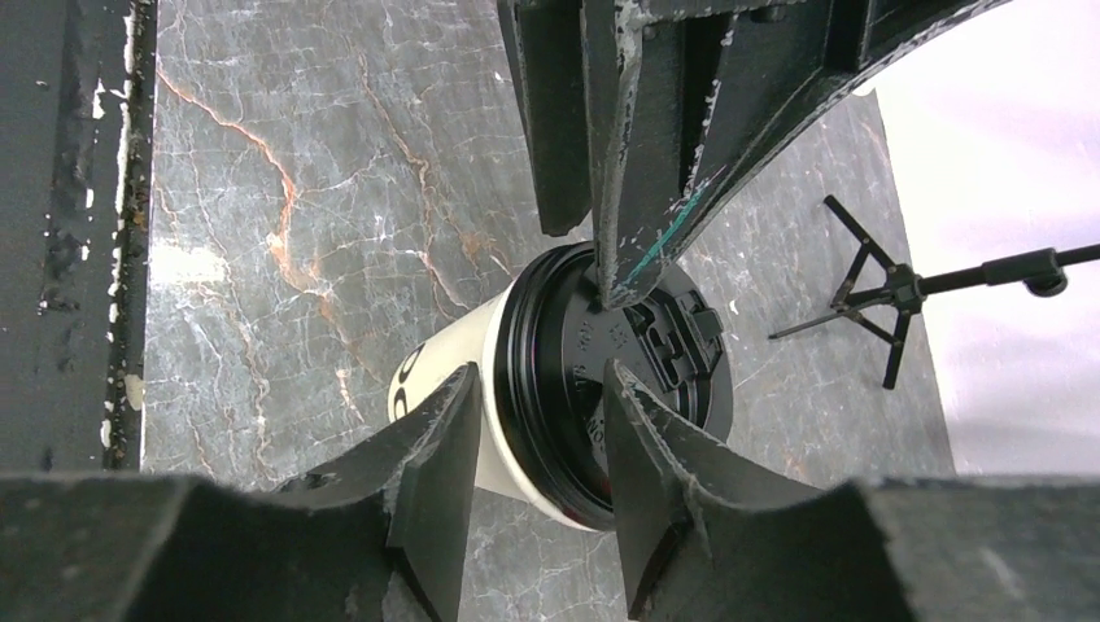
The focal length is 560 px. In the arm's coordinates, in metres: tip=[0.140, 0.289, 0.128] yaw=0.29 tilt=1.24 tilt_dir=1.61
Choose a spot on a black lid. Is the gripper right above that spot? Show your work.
Black lid: at (563, 336)
Where the gripper would land: (534, 377)
Gap right in the image ≈ 0.008 m
Gap up in the image ≈ 0.011 m
Image right, in the arm's axes = (cos(yaw), sin(yaw)) = (cos(0.29), sin(0.29)) = (0.958, 0.286)
Image up, in the arm's axes = (-sin(yaw), cos(yaw)) = (-0.286, 0.958)
Move = gap right · image right + gap up · image up = 0.008 · (0.958, 0.286) + 0.011 · (-0.286, 0.958) = (0.005, 0.013) m
New position = tip + move = (0.140, 0.289) + (0.005, 0.013) = (0.145, 0.302) m
Length of the move = √(0.005² + 0.013²) = 0.014 m
Lined up (within 0.02 m)? 0.014 < 0.02, so yes
